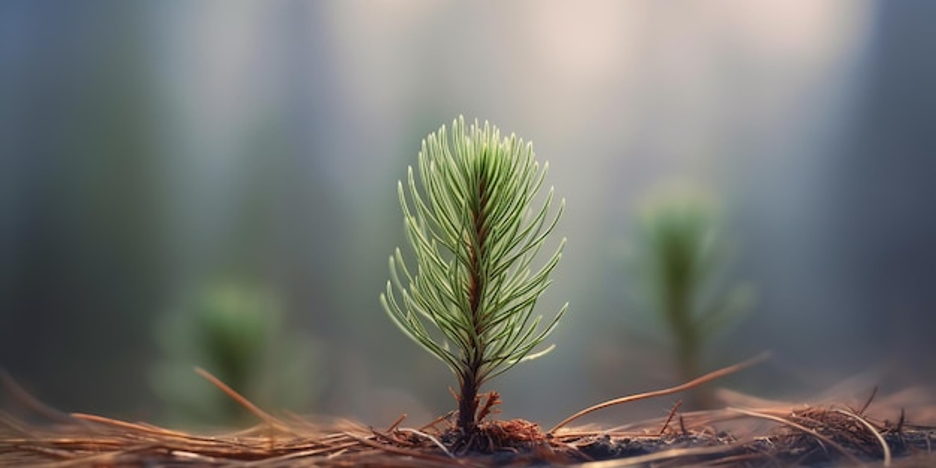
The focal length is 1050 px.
Operator: Set the gripper width for the pine seedling at (473, 257): how wide is it? Measure in centimetres.
Robot: 5.2
Operator: how long the pine seedling at (473, 257) is? Measure in centimetres.
Robot: 9.6
Operator: What's the length of the vector from the brown fallen needle at (663, 392) to the pine seedling at (473, 257)? Measure in centimetres.
Robot: 7.0
